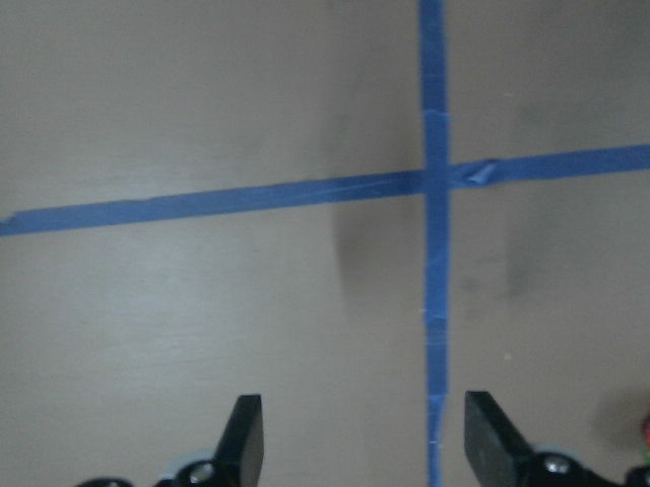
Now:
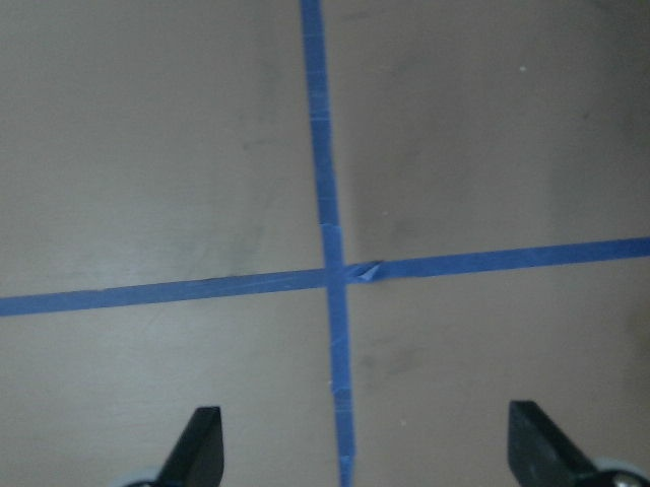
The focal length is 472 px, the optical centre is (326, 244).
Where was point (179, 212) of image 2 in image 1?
[241, 96]
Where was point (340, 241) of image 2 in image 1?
[447, 134]
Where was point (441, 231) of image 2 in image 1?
[576, 120]
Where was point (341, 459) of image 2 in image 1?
[431, 398]
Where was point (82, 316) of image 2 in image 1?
[123, 231]
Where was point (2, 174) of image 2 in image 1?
[12, 46]
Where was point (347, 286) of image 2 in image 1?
[452, 192]
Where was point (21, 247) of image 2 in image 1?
[43, 144]
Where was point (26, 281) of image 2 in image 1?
[52, 189]
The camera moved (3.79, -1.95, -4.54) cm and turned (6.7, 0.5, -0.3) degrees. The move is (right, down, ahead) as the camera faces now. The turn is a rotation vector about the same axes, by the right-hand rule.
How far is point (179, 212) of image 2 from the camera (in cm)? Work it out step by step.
Match in image 1: (241, 96)
Lens distortion: small
Corrected for the turn = (241, 96) rotated by (-6.7, -0.5, 0.3) degrees = (240, 154)
Disparity in x = 240 - 179 = 61 px
Pixels from centre = 240 - 326 = -86 px
Depth = (focal length * move right - pixels from centre * move ahead) / disparity = (472 * 3.79 - (-86) * (-4.54)) / 61 = (1788.88 - 390.44) / 61 = 1398.44 / 61 = 22.9 cm
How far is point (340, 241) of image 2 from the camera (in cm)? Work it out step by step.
Match in image 1: (447, 134)
Lens distortion: small
Corrected for the turn = (447, 134) rotated by (-6.7, -0.5, 0.3) degrees = (441, 192)
Disparity in x = 441 - 340 = 101 px
Pixels from centre = 441 - 326 = 115 px
Depth = (focal length * move right - pixels from centre * move ahead) / disparity = (472 * 3.79 - 115 * (-4.54)) / 101 = (1788.88 - (-522.1)) / 101 = 2310.98 / 101 = 22.9 cm
